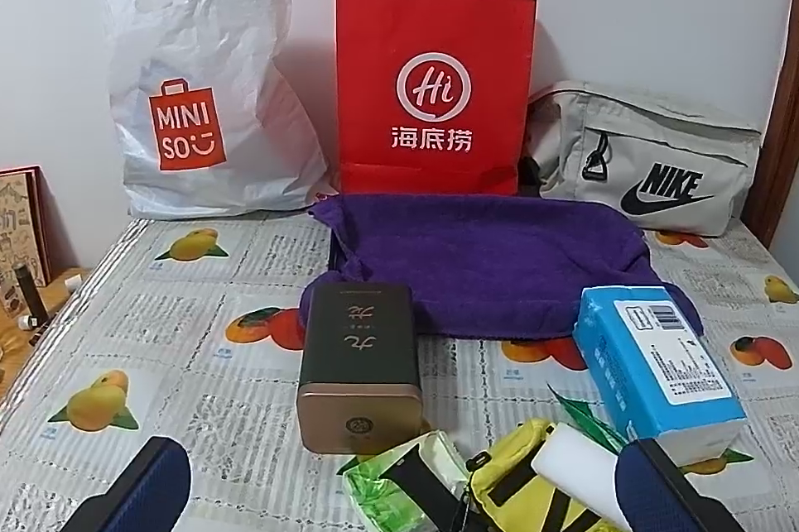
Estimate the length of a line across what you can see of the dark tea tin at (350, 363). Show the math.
Actual size ~ 7.8 cm
Endpoints: (299, 370), (417, 356)
Size in the image = sqrt((417 - 299)**2 + (370 - 356)**2) = 119 px
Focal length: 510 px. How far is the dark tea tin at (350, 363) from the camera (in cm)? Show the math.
Depth = focal length * actual size / size in the image = 510 * 7.8 / 119 = 33.4 cm
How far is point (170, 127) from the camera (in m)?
0.50
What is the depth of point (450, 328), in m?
0.43
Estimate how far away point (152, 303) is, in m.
0.46
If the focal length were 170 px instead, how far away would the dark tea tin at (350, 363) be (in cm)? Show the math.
Depth = focal length * actual size / size in the image = 170 * 7.8 / 119 = 11.1 cm
